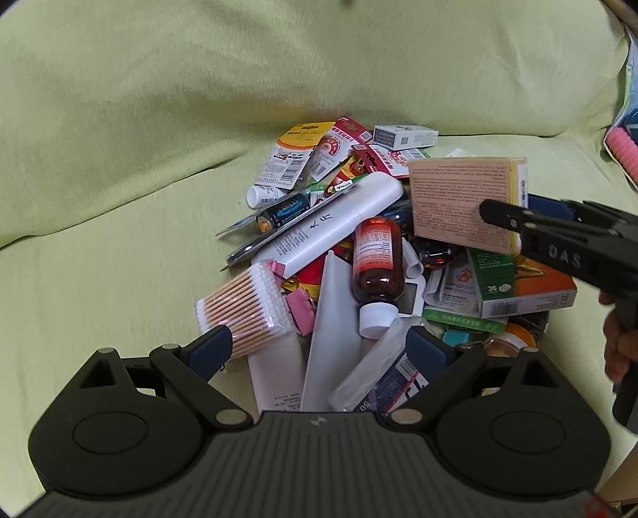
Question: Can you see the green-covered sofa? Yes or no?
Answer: Yes

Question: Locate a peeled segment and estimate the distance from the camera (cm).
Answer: I don't see a peeled segment.

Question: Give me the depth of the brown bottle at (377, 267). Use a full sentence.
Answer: Relative to the camera, the brown bottle at (377, 267) sits at a depth of 22 centimetres.

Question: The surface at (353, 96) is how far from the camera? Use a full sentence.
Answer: The z-distance from the camera to the surface at (353, 96) is 36 centimetres.

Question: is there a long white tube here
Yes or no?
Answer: Yes

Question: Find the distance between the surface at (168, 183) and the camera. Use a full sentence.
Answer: In this image, the depth of the surface at (168, 183) is roughly 37 centimetres.

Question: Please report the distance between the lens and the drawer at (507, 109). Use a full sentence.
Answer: I can't tell, because I don't see any drawer.

